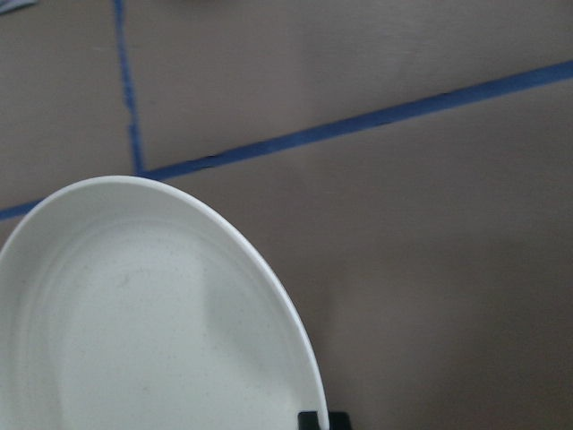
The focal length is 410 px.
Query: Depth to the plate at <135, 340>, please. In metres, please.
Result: It's 0.213 metres away.
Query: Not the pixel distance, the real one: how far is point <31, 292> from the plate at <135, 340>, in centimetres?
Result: 6.5 centimetres or so.
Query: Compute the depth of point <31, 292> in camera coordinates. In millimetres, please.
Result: 222 millimetres.
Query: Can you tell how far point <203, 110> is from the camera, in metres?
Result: Maybe 0.309 metres.
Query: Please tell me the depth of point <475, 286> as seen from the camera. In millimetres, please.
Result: It's roughly 243 millimetres from the lens.
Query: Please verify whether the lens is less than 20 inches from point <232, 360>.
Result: yes
